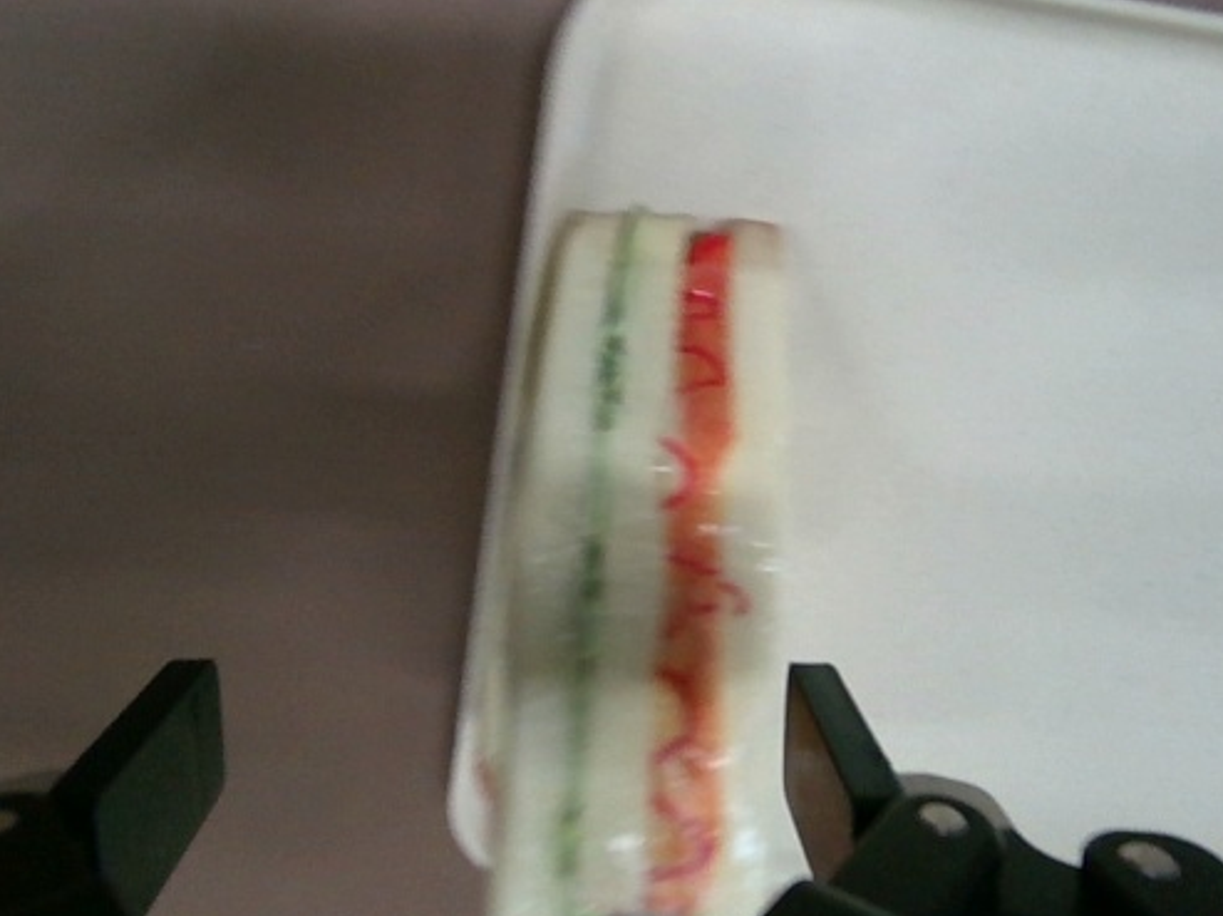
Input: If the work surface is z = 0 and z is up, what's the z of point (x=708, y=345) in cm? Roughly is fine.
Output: 3
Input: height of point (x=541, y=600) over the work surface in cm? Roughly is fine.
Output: 7
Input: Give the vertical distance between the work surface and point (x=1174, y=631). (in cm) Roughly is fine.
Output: 0
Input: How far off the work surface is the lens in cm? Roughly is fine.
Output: 22
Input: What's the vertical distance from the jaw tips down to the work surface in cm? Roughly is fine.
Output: 9
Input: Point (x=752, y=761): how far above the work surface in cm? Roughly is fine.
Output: 9
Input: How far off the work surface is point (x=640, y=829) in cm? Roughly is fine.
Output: 10
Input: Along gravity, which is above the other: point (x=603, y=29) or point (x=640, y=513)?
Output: point (x=640, y=513)
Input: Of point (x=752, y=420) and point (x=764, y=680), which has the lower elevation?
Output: point (x=752, y=420)
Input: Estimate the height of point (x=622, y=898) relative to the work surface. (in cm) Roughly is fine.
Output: 11
